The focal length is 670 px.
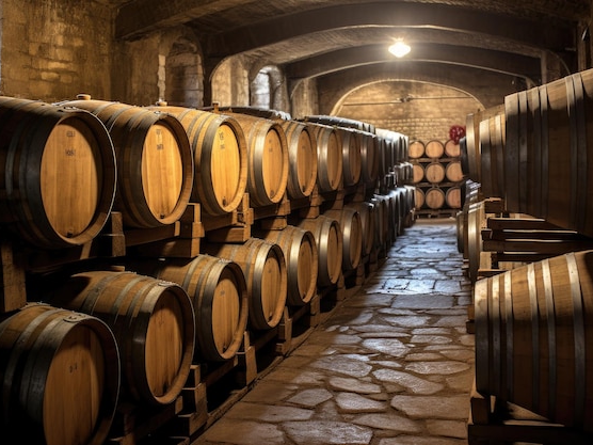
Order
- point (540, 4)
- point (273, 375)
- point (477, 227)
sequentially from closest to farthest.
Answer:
point (273, 375), point (477, 227), point (540, 4)

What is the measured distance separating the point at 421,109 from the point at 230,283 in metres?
17.9

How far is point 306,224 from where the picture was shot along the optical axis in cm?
627

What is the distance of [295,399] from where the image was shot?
4.25m

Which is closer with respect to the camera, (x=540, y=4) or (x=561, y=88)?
(x=561, y=88)

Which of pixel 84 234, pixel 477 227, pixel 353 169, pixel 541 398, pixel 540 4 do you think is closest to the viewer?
pixel 541 398

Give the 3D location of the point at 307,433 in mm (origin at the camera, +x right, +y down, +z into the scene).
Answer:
(61, 1152, 3671)

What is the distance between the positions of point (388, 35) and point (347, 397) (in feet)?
37.8

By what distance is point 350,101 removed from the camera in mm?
21485

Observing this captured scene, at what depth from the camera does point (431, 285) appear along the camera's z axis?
8.20 metres

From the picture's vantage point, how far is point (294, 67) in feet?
55.5

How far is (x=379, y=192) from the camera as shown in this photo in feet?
34.8

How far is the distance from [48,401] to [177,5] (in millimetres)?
8265

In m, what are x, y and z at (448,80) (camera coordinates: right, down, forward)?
(4.14, -3.87, 18.31)

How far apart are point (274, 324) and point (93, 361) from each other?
215 cm

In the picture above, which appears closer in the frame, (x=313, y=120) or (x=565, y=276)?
(x=565, y=276)

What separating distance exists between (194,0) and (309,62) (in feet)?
24.2

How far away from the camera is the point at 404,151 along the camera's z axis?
14.6 meters

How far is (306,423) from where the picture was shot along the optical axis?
383cm

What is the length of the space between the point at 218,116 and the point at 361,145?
4.20 meters

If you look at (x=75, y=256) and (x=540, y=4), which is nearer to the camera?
(x=75, y=256)

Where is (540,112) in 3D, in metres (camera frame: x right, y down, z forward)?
(0.87, -0.39, 2.39)

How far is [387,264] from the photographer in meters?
9.93
